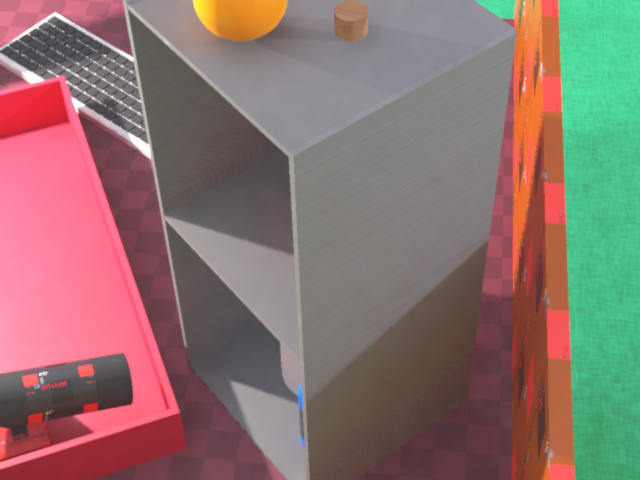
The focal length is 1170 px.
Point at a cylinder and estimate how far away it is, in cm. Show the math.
Pixel: (351, 20)
Edge pixels: (334, 21), (367, 21)
Apparent size = 367 - 334 = 33 px
Actual size: about 2.7 cm
Depth = focal length * actual size / apparent size = 1170 * 2.7 / 33 = 95.7 cm
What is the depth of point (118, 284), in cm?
149.7
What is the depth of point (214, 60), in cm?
95.2
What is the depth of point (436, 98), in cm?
95.1
